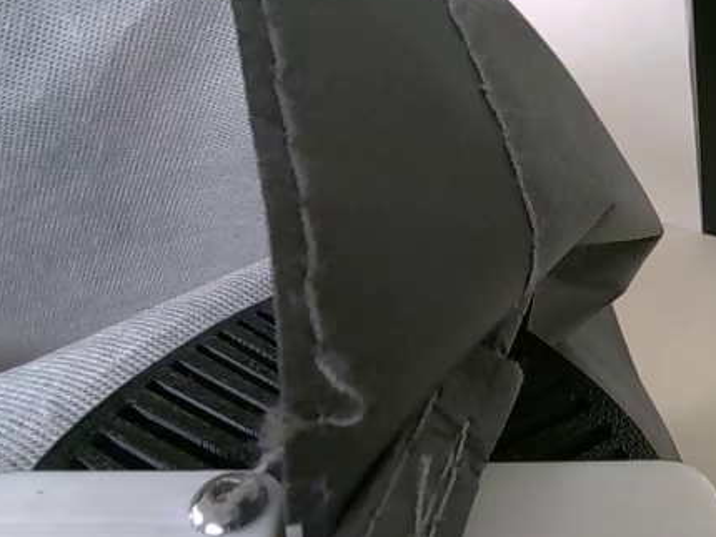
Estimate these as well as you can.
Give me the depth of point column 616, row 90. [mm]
about 386 mm
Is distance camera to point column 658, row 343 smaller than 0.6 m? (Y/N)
Y
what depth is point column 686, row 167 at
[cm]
about 40.0 cm
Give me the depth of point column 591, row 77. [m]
about 0.390 m
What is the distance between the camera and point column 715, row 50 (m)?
about 0.322 m
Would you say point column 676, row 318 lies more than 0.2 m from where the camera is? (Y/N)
Y
